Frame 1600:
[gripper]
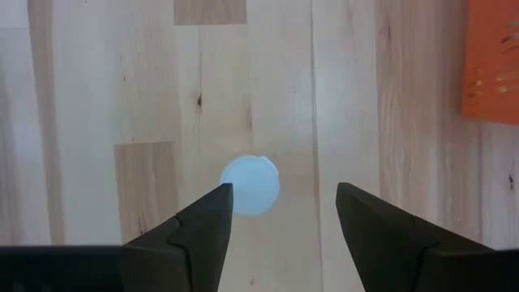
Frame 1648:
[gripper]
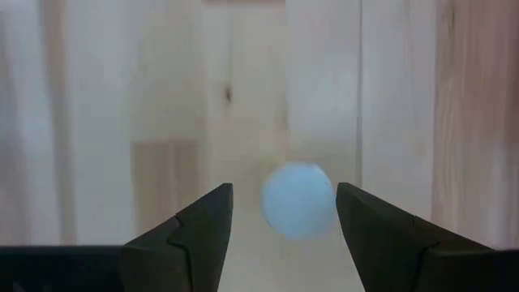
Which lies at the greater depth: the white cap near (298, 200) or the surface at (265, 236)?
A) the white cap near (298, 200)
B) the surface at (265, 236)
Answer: B)
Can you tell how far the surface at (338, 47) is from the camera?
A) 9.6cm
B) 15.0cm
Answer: B)
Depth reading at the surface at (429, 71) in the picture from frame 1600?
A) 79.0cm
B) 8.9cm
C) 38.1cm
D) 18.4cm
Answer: D)
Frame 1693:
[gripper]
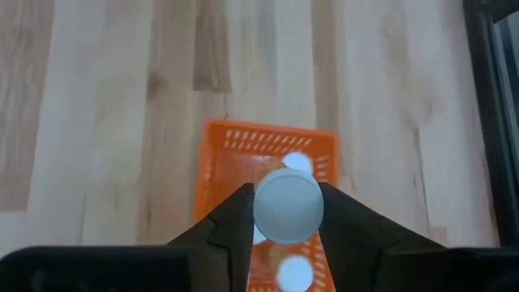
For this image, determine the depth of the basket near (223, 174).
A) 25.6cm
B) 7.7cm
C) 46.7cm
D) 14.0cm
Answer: A)
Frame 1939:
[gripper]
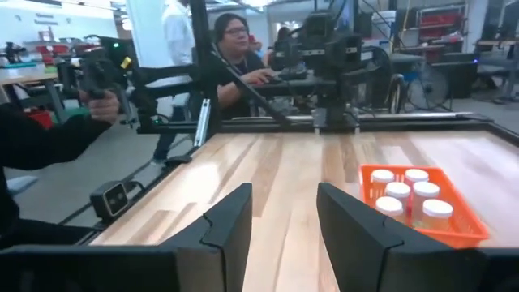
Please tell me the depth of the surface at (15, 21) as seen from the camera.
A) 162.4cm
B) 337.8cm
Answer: B)
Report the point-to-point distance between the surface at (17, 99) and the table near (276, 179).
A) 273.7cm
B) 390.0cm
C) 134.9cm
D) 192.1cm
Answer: B)
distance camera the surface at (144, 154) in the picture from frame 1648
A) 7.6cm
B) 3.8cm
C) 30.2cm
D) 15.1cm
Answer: D)
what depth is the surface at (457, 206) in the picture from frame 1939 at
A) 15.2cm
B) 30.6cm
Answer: B)
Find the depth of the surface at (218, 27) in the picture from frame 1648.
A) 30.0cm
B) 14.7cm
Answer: B)
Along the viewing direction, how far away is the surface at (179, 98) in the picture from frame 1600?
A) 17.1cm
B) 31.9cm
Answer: A)
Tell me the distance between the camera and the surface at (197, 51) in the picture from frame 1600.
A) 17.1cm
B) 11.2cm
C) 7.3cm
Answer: A)
